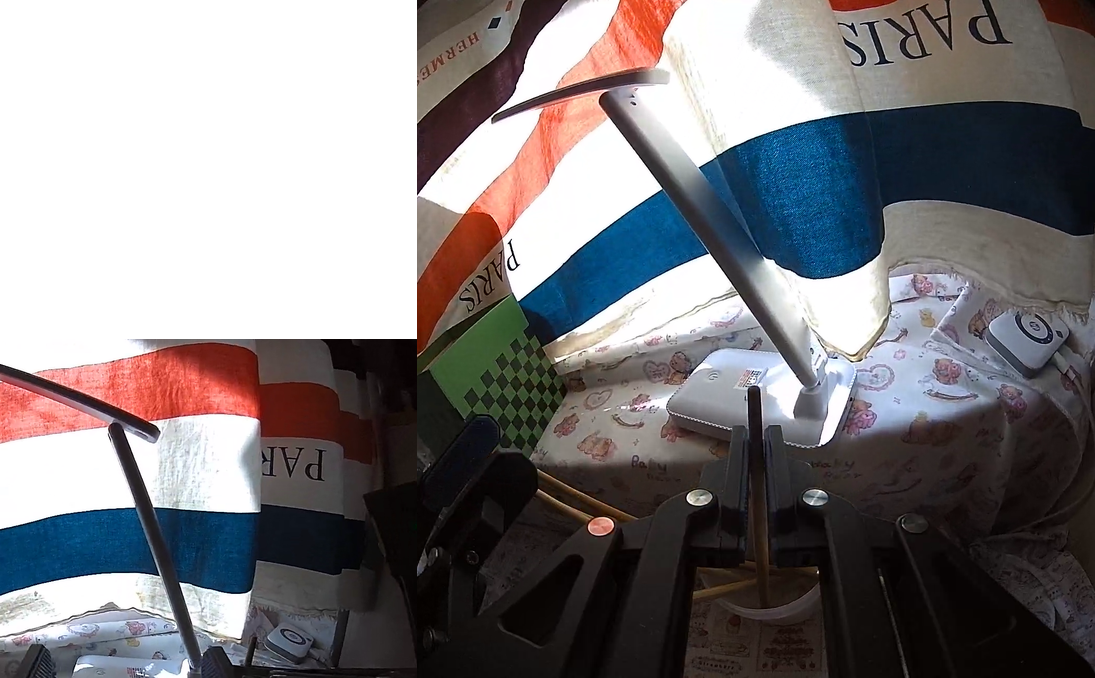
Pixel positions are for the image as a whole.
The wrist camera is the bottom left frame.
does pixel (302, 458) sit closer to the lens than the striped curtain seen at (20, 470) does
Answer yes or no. No.
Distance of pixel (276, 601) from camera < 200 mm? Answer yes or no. No.
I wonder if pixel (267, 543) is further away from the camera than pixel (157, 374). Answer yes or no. Yes.
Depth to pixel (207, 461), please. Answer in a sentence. Pixel (207, 461) lies at roughly 255 mm from the camera.
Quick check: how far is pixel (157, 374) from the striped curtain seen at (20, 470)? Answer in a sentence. A straight line from pixel (157, 374) to the striped curtain seen at (20, 470) would be 148 mm long.
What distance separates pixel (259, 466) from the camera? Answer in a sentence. Judging by eye, pixel (259, 466) is 274 mm from the camera.
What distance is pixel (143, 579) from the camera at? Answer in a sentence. The depth at pixel (143, 579) is 300 mm.
